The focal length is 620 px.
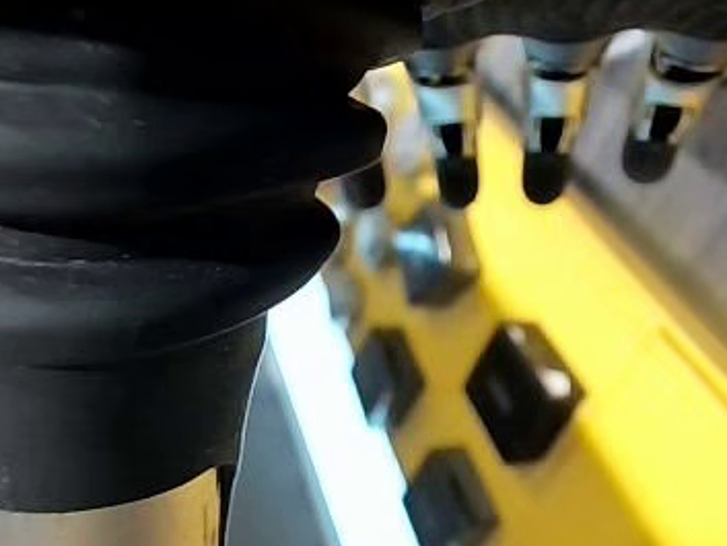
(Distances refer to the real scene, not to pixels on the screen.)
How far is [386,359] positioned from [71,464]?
0.707 metres

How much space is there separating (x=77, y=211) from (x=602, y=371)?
0.504 m

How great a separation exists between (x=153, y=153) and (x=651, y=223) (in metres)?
0.704

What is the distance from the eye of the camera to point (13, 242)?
0.191 feet

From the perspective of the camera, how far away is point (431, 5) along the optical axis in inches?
2.72

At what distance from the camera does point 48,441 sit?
0.067 m

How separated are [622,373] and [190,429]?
0.473m

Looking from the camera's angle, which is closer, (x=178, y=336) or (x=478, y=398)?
(x=178, y=336)

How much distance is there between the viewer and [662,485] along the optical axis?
0.448m

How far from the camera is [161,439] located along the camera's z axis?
0.234ft

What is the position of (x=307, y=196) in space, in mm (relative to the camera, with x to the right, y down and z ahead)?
(-6, -8, 70)

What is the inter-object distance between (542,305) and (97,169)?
540 millimetres

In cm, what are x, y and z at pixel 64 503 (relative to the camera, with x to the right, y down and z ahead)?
(-3.1, 2.4, 7.1)

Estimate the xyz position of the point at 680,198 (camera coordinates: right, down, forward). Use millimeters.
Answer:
(343, -80, 636)

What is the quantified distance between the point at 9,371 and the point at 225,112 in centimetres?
3.1

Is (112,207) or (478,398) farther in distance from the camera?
(478,398)

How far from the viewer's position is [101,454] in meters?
0.069

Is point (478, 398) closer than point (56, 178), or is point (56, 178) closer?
point (56, 178)

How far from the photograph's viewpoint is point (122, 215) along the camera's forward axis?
55 mm

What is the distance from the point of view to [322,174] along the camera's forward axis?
64 millimetres

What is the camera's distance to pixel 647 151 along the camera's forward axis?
15.6 centimetres
